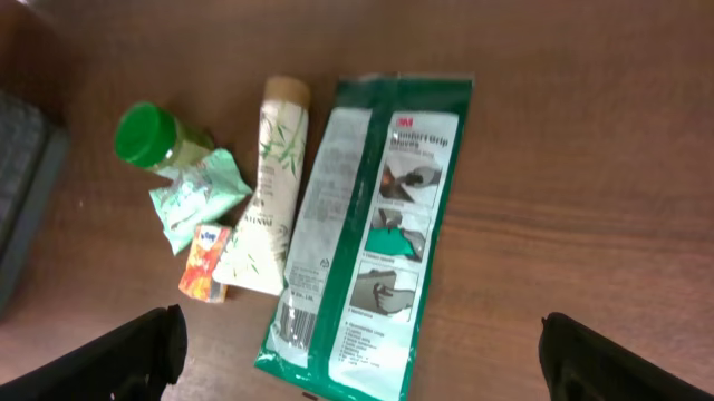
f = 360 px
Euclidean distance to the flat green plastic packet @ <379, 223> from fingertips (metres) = 0.223
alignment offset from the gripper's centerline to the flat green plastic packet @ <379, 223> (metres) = right by 0.021, down by 0.079
